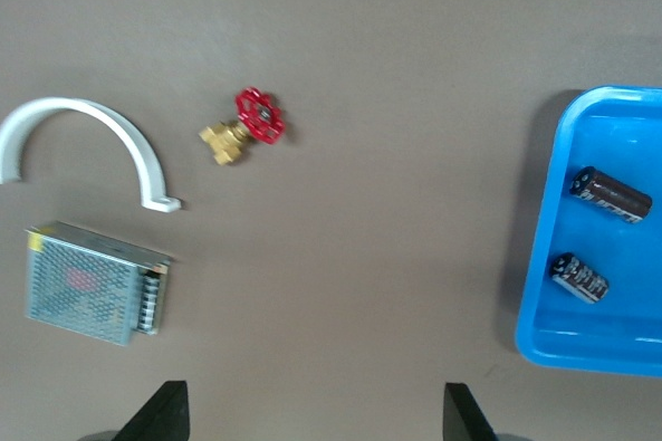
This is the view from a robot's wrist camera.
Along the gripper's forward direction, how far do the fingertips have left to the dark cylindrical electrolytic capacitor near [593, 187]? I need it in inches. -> 8.6 inches
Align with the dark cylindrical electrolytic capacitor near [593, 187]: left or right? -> right
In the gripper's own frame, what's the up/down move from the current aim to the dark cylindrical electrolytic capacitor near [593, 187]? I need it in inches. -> up: 3.6 inches
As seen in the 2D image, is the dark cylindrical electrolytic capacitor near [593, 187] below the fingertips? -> no
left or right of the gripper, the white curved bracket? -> left
